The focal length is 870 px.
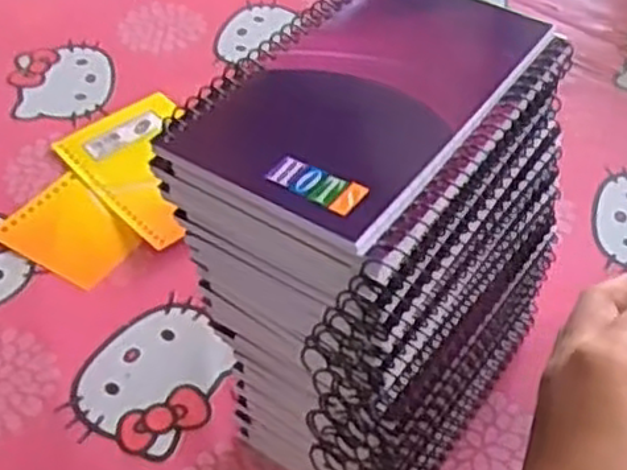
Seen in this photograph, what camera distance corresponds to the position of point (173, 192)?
301 millimetres

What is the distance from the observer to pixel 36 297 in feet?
1.67

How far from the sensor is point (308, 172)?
0.27 metres

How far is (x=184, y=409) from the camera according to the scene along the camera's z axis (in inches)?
17.82

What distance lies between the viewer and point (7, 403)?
46.6 cm

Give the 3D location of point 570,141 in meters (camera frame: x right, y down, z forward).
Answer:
(0.173, -0.062, 0.556)

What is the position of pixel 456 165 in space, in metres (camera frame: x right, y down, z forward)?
(0.048, -0.023, 0.280)

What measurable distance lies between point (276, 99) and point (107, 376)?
225 mm

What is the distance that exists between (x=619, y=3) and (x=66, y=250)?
45.5 cm

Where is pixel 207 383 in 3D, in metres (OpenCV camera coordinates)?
(-0.049, 0.072, 0.461)

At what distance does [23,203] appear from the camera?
558 millimetres

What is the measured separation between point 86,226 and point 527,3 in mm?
379

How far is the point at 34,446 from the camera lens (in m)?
0.45

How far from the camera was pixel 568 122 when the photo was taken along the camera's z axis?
1.862ft

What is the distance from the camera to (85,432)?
0.45 metres
